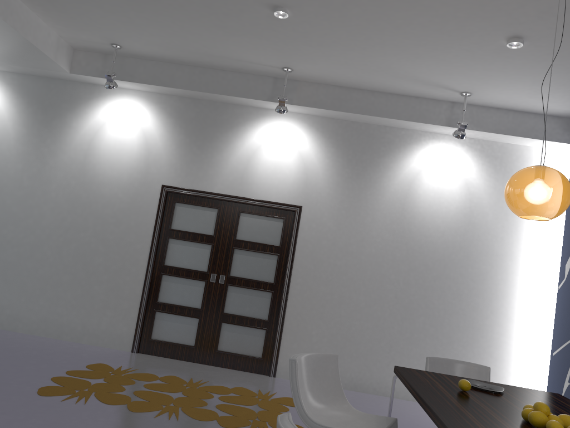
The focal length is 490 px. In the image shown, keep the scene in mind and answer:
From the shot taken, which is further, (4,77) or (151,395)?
(4,77)

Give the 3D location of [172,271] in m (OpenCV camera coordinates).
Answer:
(-1.37, 0.70, 6.03)

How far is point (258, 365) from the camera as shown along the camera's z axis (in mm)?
5878

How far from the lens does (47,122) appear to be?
6.27m

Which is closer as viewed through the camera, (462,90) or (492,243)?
(462,90)

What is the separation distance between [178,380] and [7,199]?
3256mm

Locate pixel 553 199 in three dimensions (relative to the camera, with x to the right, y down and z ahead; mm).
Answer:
(1485, -79, 2730)

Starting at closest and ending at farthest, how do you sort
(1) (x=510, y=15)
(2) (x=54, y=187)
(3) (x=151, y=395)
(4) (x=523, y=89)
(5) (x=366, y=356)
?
(1) (x=510, y=15)
(3) (x=151, y=395)
(4) (x=523, y=89)
(5) (x=366, y=356)
(2) (x=54, y=187)

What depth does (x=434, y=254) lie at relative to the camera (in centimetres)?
589

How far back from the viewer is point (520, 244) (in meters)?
5.86

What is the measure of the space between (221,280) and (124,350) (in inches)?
56.2

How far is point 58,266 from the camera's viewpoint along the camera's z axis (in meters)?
6.08

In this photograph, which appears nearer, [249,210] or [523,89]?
[523,89]

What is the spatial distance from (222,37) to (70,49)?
7.15 ft

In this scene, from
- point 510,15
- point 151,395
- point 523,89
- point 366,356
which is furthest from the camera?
point 366,356

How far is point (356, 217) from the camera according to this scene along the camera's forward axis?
5.98m

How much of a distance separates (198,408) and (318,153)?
10.6ft

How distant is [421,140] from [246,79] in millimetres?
2242

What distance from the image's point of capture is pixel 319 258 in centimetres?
595

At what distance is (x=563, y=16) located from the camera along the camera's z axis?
370cm

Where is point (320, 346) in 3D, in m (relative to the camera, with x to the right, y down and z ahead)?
(0.43, 1.57, 5.85)

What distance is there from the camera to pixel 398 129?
6.06 meters

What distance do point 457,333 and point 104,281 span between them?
4277mm
